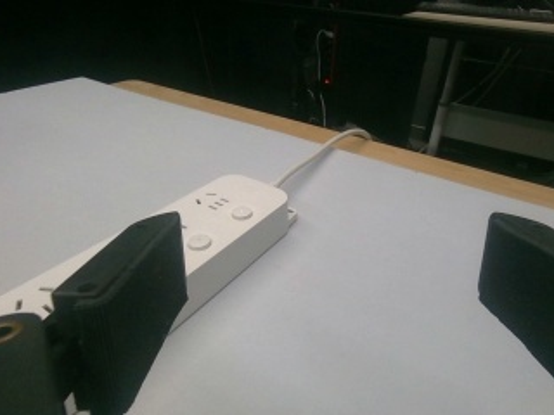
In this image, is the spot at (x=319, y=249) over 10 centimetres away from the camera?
Yes.
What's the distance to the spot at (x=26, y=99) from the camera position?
56.0 centimetres.
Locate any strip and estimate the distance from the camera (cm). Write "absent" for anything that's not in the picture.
(x=210, y=225), 25.9 centimetres
